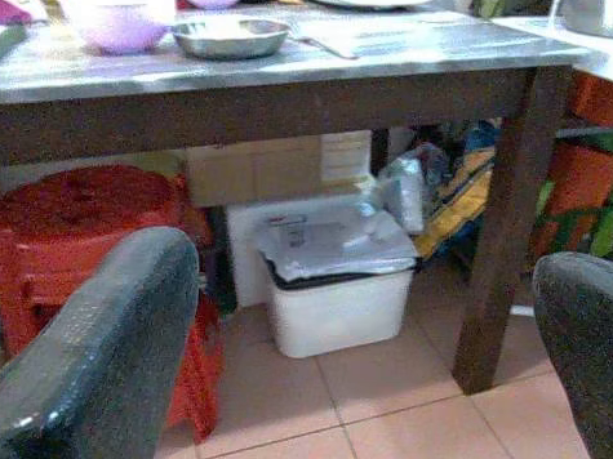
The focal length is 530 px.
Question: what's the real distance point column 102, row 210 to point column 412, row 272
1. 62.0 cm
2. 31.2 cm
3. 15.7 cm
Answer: 1

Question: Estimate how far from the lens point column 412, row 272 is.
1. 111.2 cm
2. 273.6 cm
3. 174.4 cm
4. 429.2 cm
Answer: 1

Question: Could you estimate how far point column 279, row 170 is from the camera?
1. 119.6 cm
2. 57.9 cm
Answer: 1

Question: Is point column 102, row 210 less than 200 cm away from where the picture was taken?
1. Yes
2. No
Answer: 1

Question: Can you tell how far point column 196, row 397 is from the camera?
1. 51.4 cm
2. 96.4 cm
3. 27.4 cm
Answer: 2

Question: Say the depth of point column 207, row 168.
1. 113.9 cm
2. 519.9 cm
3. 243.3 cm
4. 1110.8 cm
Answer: 1

